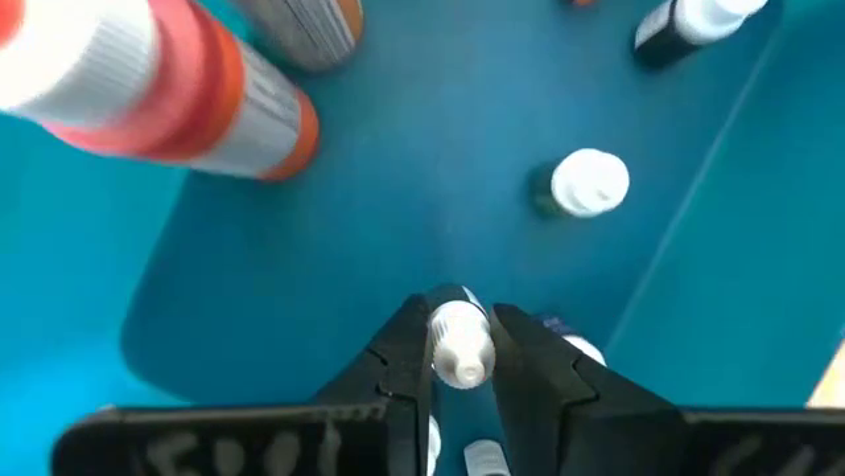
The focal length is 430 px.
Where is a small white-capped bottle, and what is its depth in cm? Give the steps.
Pixel: (460, 339)
Edges: (459, 301), (465, 389)
Span in pixels = sqrt((465 - 459)^2 + (389 - 301)^2) = 88 px
Physical span: about 2.0 cm
Depth = focal length * physical span / span in pixels = 430 * 2.0 / 88 = 9.8 cm
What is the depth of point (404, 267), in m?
0.154
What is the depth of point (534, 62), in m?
0.147
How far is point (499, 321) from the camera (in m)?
0.090
